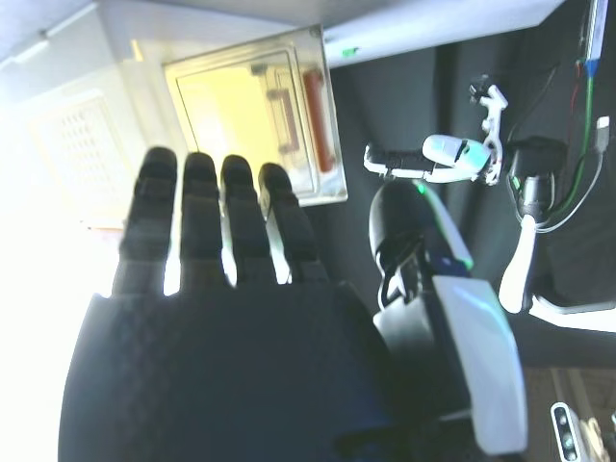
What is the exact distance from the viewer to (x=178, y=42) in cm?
17.9

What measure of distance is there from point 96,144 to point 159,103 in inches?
2.09

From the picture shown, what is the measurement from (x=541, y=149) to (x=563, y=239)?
51.1 centimetres

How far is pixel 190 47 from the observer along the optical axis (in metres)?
0.187

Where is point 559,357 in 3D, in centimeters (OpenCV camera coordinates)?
(74.9, 32.7, 87.7)

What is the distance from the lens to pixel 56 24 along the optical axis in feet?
0.511

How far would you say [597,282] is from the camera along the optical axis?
82.2 centimetres

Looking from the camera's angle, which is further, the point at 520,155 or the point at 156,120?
the point at 520,155

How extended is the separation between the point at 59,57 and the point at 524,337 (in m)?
1.130

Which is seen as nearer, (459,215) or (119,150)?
(119,150)

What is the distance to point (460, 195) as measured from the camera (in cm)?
78.7

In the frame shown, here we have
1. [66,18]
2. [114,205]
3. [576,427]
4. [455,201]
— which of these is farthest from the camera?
[455,201]

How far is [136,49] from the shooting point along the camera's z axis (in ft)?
0.532

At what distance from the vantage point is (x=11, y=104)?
0.662ft

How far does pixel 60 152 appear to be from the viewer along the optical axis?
20.7 cm

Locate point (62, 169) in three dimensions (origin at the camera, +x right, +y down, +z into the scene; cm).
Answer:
(-18.1, -5.7, 21.5)

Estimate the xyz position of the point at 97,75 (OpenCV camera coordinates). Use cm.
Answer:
(-11.9, -9.7, 16.5)

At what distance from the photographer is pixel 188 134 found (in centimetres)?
20.1

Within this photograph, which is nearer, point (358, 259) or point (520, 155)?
point (520, 155)

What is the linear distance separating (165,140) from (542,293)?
2.066 ft

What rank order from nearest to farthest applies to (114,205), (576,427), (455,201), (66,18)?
(66,18), (114,205), (576,427), (455,201)

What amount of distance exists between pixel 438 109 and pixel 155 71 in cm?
71.6

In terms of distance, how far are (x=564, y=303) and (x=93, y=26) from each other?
67.5 centimetres
